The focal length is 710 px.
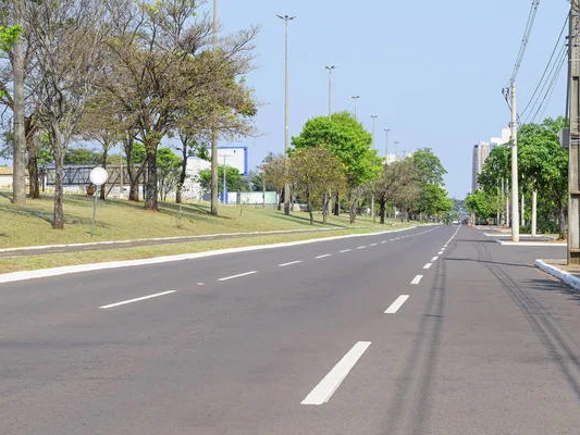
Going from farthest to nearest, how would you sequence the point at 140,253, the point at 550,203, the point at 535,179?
the point at 550,203, the point at 535,179, the point at 140,253

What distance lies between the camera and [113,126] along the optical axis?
41.3 meters

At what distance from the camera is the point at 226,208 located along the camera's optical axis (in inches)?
2688

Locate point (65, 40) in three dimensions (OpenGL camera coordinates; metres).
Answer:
(-8.98, 7.08, -28.34)

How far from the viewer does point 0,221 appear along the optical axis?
1162 inches

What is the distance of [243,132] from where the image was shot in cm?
4433

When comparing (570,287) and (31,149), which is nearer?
(570,287)

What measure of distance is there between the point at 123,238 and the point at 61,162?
15.4ft

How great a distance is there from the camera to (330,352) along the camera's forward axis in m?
7.19

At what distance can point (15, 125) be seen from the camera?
33.7 meters

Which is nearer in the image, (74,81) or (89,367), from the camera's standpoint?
(89,367)

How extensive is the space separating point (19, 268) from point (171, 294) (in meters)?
5.38

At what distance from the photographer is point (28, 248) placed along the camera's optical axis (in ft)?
79.3

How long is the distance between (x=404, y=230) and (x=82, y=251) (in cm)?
5710

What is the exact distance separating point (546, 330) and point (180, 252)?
16118mm

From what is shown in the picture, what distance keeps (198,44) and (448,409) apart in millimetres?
40143

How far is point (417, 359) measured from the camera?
6907 millimetres

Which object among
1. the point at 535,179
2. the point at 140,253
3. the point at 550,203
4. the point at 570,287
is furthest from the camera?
the point at 550,203

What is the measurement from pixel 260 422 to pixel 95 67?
88.9 feet

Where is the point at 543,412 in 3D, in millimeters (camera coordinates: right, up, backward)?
(1795, -1384, -5069)

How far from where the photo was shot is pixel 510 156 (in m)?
39.5

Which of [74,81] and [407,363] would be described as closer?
[407,363]

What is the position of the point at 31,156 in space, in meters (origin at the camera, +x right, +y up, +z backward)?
(-14.29, 3.39, -39.02)
